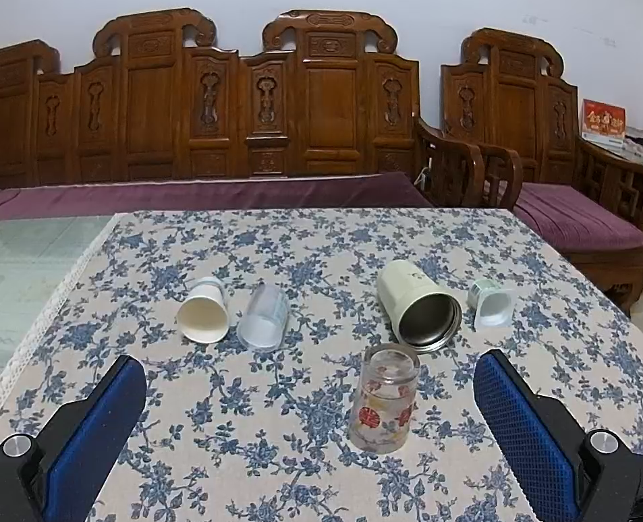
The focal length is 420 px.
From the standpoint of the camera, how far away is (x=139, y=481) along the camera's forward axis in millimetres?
339

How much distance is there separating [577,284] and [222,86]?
136.0cm

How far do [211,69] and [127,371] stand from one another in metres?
1.577

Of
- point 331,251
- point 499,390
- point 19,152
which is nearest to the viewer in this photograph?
point 499,390

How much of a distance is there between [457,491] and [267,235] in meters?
0.609

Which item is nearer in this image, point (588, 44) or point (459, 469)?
point (459, 469)

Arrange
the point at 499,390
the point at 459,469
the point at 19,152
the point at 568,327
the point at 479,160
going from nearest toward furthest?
the point at 499,390 → the point at 459,469 → the point at 568,327 → the point at 479,160 → the point at 19,152

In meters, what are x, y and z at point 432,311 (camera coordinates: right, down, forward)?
(0.152, 0.071, 0.555)

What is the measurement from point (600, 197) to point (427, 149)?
0.809 metres

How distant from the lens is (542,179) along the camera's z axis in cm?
163.9

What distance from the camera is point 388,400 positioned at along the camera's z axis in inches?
14.12

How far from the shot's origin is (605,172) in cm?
141.4

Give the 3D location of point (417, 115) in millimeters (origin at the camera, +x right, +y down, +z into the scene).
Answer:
(384, -570, 1538)

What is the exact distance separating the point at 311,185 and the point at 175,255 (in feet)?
2.587

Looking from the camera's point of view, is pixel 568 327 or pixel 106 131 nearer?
pixel 568 327

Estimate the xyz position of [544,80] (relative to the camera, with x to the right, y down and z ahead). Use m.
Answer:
(0.999, -0.788, 1.529)

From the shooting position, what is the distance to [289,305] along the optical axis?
0.574 metres

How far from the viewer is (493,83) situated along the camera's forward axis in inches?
59.92

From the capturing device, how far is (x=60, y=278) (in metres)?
0.652

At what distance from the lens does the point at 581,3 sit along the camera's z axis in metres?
1.392

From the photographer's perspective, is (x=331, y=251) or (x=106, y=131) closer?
(x=331, y=251)

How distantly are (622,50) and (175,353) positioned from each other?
90.14 inches

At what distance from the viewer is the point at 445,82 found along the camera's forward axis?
1528 millimetres
